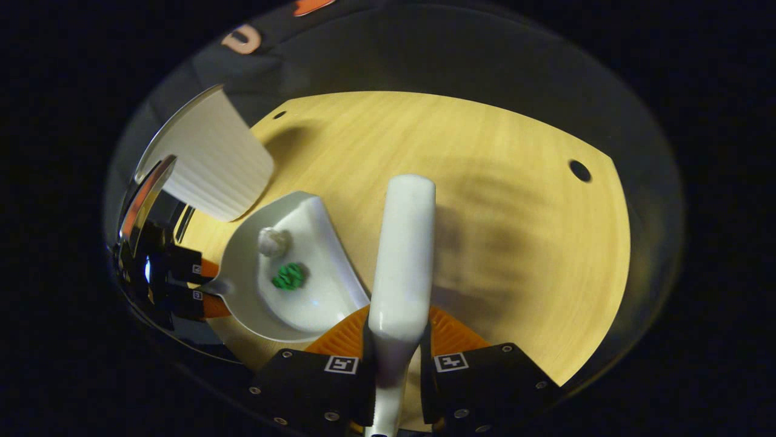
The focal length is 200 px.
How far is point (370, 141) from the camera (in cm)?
29.0
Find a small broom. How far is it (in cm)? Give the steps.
Pixel: (403, 249)
Edges: (370, 303), (428, 310)
Span in pixels = sqrt((428 - 370)^2 + (310 - 303)^2) = 58 px
True span: about 3.2 cm
Depth = focal length * true span / span in pixels = 200 * 3.2 / 58 = 11.0 cm
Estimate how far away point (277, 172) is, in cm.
32.1
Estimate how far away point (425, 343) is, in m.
0.091
